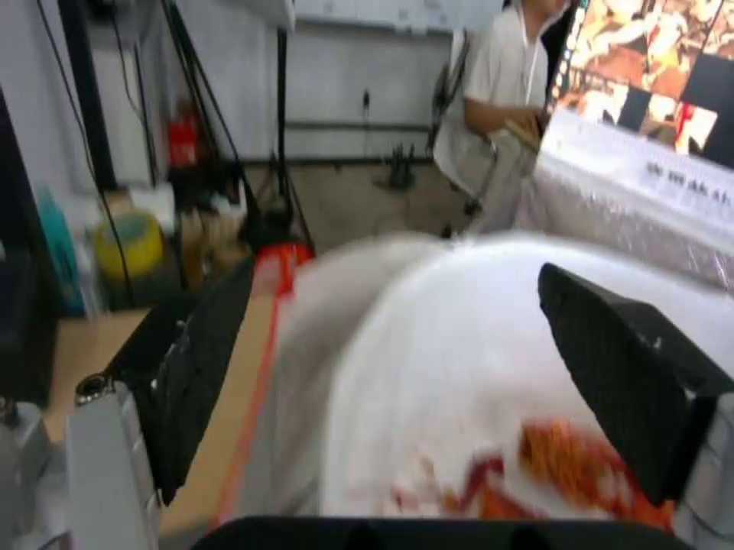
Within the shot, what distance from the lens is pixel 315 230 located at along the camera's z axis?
2296mm

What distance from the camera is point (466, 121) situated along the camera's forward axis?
68.12 inches

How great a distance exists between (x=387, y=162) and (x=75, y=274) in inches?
102.35

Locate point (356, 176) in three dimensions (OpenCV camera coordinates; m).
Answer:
(-0.076, -0.586, 2.887)

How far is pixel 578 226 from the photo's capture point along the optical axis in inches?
9.54

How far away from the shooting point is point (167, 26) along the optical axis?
2230 mm

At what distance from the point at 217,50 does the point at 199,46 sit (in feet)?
0.365

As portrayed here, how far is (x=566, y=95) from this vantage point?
1.109 meters

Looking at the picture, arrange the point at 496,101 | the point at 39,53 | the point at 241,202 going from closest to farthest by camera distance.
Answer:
the point at 39,53 → the point at 496,101 → the point at 241,202

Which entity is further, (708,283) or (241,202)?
(241,202)

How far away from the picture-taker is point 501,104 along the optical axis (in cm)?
172.4

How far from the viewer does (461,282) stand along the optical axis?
20.7cm

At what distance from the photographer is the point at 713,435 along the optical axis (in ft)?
0.233

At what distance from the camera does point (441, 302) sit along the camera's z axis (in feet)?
0.670

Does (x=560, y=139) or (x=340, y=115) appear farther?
(x=340, y=115)

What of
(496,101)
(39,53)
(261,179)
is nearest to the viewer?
(39,53)

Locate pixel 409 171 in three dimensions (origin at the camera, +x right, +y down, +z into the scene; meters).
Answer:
(0.348, -0.641, 3.022)

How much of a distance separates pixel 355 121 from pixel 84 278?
239.7 cm

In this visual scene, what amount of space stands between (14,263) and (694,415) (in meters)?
0.606

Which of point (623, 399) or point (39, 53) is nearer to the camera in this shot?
point (623, 399)

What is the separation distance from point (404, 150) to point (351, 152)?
1.490 ft

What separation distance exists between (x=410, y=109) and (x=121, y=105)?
2157 mm

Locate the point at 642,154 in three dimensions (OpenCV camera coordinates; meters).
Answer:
(0.167, -0.055, 0.223)
